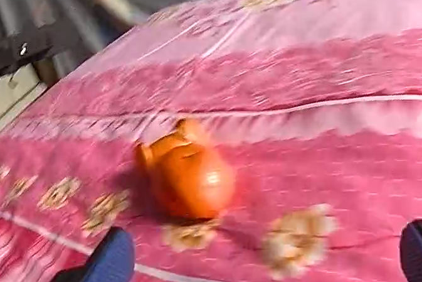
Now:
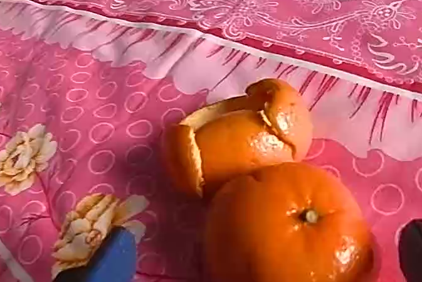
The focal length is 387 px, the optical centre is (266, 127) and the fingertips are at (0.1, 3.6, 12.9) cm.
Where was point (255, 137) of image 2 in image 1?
[175, 143]
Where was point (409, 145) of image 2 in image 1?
[265, 135]
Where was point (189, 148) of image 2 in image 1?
[144, 155]
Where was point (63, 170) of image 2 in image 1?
[85, 191]
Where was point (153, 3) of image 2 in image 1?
[126, 104]
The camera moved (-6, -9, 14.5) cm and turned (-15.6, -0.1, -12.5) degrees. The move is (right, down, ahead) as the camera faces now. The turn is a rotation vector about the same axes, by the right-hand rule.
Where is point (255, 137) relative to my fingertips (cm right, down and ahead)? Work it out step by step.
In image 1: (175, 143)
Lens distortion: small
Corrected for the turn = (175, 143) rotated by (15.6, 0.1, 12.5) degrees = (183, 16)
Shift in y = 16 − 137 = -121 px
Pixels from centre = 16 − 127 = -111 px
Depth = (focal length × move down − pixels from centre × move ahead) / shift = (387 × (-9) − (-111) × 14.5) / (-121) = (-3483 − (-1609.5)) / (-121) = -1873.5 / (-121) = 15.5 cm
Right of the camera = (x − centre x) × depth / focal length = (255 − 266) × 15.5 / 387 = -0.4 cm
Down from the camera = (y − centre y) × depth / focal length = (137 − 127) × 15.5 / 387 = 0.4 cm
From the fingertips = (right, down, depth) − fingertips = (-0.4, 0.4, 15.5) − (0.1, 3.6, 12.9) = (-0.5, -3.2, 2.6) cm
Between the fingers? no
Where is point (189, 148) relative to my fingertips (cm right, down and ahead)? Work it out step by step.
In image 1: (144, 155)
Lens distortion: small
Corrected for the turn = (144, 155) rotated by (15.6, 0.1, 12.5) degrees = (150, 21)
Shift in y = 21 − 148 = -127 px
Pixels from centre = 21 − 127 = -106 px
Depth = (focal length × move down − pixels from centre × move ahead) / shift = (387 × (-9) − (-106) × 14.5) / (-127) = (-3483 − (-1537)) / (-127) = -1946 / (-127) = 15.3 cm
Right of the camera = (x − centre x) × depth / focal length = (189 − 266) × 15.3 / 387 = -3.0 cm
Down from the camera = (y − centre y) × depth / focal length = (148 − 127) × 15.3 / 387 = 0.8 cm
From the fingertips = (right, down, depth) − fingertips = (-3.0, 0.8, 15.3) − (0.1, 3.6, 12.9) = (-3.1, -2.8, 2.4) cm
Between the fingers? no
